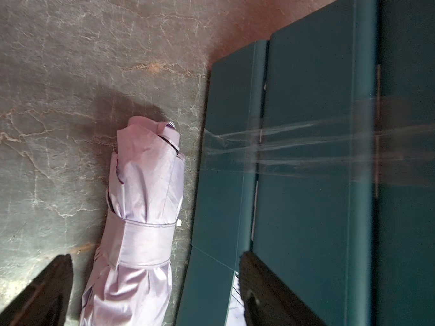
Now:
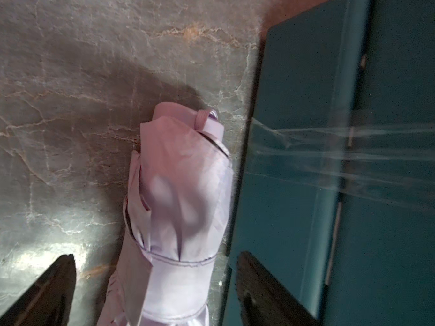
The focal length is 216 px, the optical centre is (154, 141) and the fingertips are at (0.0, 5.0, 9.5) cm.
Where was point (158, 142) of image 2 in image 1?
[128, 140]
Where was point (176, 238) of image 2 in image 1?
[144, 207]
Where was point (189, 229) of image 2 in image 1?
[152, 200]
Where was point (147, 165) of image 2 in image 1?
[122, 157]
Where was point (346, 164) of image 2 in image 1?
[259, 154]
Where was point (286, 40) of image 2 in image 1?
[223, 72]
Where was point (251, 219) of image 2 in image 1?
[206, 205]
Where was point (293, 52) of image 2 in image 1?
[227, 80]
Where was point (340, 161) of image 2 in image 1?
[255, 152]
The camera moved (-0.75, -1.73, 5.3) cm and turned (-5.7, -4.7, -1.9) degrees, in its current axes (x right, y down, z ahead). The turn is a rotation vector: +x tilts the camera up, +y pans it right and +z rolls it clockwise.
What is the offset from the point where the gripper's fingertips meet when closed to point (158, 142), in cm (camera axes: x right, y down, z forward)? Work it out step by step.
Same point in image 1: (128, 140)
Lens distortion: small
With the camera's turn undone = (128, 140) rotated by (5.7, 4.7, 1.9) degrees = (146, 118)
Disparity in y = 118 - 142 = -24 px
Pixels from centre = 118 - 141 = -23 px
Depth = (focal length * move down - pixels from centre * move ahead) / disparity = (216 * (-1.73) - (-23) * 5.3) / (-24) = (-373.68 - (-121.9)) / (-24) = -251.78 / (-24) = 10.5 cm
Right of the camera = (x - centre x) * depth / focal length = (158 - 154) * 10.5 / 216 = 0.2 cm
Down from the camera = (y - centre y) * depth / focal length = (142 - 141) * 10.5 / 216 = 0.0 cm
From the fingertips = (right, down, depth) - fingertips = (0.2, 0.0, 10.5) - (0.0, 5.0, 9.5) = (0.2, -5.0, 1.0) cm
Is that point where the fingertips would close? no
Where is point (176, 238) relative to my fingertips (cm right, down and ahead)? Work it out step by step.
Same point in image 1: (144, 207)
Lens distortion: small
With the camera's turn undone = (144, 207) rotated by (5.7, 4.7, 1.9) degrees = (160, 184)
Disparity in y = 184 - 238 = -54 px
Pixels from centre = 184 - 141 = 43 px
Depth = (focal length * move down - pixels from centre * move ahead) / disparity = (216 * (-1.73) - 43 * 5.3) / (-54) = (-373.68 - 227.9) / (-54) = -601.58 / (-54) = 11.1 cm
Right of the camera ≈ 1.2 cm
Down from the camera ≈ 4.7 cm
From the fingertips = (right, down, depth) - fingertips = (1.2, 4.7, 11.1) - (0.0, 5.0, 9.5) = (1.2, -0.3, 1.6) cm
Is that point where the fingertips would close? no
